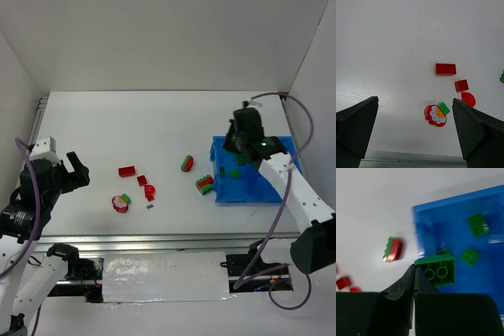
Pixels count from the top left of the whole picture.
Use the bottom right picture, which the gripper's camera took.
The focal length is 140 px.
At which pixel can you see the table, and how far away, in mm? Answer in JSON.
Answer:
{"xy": [358, 203], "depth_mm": 393}

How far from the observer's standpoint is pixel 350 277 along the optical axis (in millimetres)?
410

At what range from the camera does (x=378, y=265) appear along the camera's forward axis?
38.4 centimetres

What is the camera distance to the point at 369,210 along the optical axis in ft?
1.261

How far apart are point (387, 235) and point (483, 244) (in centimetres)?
24.3

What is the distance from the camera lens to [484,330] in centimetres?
2.8

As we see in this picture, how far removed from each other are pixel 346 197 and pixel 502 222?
412 mm

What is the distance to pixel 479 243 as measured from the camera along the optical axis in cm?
31.4

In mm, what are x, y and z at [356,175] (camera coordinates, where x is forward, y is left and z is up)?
(391, 182, 222)

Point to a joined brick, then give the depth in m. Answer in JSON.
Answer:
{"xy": [393, 249], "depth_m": 0.337}

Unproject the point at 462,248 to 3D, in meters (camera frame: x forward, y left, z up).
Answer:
(0.323, -0.101, 0.009)

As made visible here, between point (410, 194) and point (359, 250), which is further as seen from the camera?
point (359, 250)

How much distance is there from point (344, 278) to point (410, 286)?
377 millimetres

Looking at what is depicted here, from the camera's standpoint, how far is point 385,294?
0.240ft

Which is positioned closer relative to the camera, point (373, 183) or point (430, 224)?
point (430, 224)

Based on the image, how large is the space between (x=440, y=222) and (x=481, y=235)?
0.098m

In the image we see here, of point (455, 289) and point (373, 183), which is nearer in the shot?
point (455, 289)

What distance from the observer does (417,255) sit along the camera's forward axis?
0.354 m

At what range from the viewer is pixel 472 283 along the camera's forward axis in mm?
321
